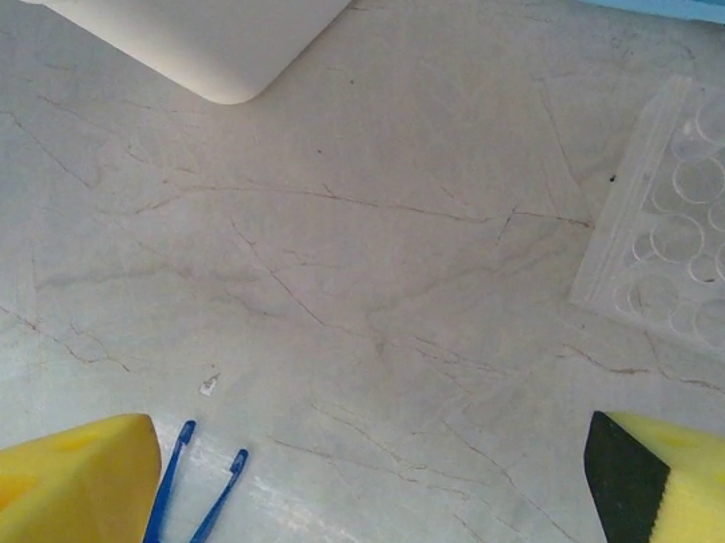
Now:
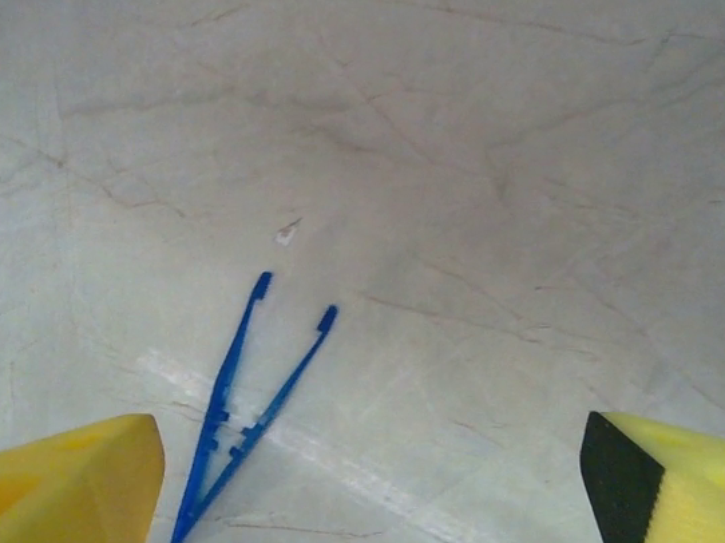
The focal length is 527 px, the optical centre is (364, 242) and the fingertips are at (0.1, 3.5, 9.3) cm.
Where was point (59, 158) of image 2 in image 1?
[33, 322]
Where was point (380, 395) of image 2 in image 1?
[286, 528]
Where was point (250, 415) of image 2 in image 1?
out of view
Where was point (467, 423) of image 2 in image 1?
out of view
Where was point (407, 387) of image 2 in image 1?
[308, 521]
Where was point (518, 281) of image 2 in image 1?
[397, 427]
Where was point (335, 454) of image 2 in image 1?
out of view
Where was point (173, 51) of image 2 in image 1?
[121, 234]
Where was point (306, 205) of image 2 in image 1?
[224, 361]
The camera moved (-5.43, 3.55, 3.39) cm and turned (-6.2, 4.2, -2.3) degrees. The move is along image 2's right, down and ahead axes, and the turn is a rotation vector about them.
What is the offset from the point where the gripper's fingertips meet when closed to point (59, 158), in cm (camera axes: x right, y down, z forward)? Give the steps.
Same point in image 1: (33, 322)
Lens distortion: small
With the camera's turn undone = (33, 322) rotated by (6.2, -4.2, 2.3) degrees = (-22, 252)
Parallax in y = 252 - 158 = 94 px
Pixels from centre = 252 - 242 = 10 px
Depth = (focal length * move down - pixels from centre * move ahead) / parallax = (527 * 3.55 - 10 * 3.39) / 94 = (1870.85 - 33.9) / 94 = 1836.95 / 94 = 19.5 cm
Right of the camera = (x - centre x) * depth / focal length = (59 - 364) * 19.5 / 527 = -11.3 cm
Down from the camera = (y - centre y) * depth / focal length = (158 - 242) * 19.5 / 527 = -3.1 cm
From the fingertips = (right, down, depth) - fingertips = (-11.3, -3.1, 19.5) - (0.1, 3.5, 9.3) = (-11.4, -6.6, 10.2) cm
Would closing now pinch that exact spot? no
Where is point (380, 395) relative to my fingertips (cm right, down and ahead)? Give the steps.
Same point in image 1: (286, 528)
Lens distortion: small
With the camera's turn undone = (286, 528) rotated by (6.2, -4.2, 2.3) degrees = (241, 457)
Parallax in x = 241 - 380 = -139 px
Pixels from centre = 241 - 364 = -123 px
Depth = (focal length * move right - pixels from centre * move ahead) / parallax = (527 * (-5.43) - (-123) * 3.39) / (-139) = (-2861.61 - (-416.97)) / (-139) = -2444.64 / (-139) = 17.6 cm
Right of the camera = (x - centre x) * depth / focal length = (380 - 364) * 17.6 / 527 = 0.5 cm
Down from the camera = (y - centre y) * depth / focal length = (395 - 242) * 17.6 / 527 = 5.1 cm
From the fingertips = (right, down, depth) - fingertips = (0.5, 5.1, 17.6) - (0.1, 3.5, 9.3) = (0.4, 1.6, 8.3) cm
Would closing now pinch that exact spot? no
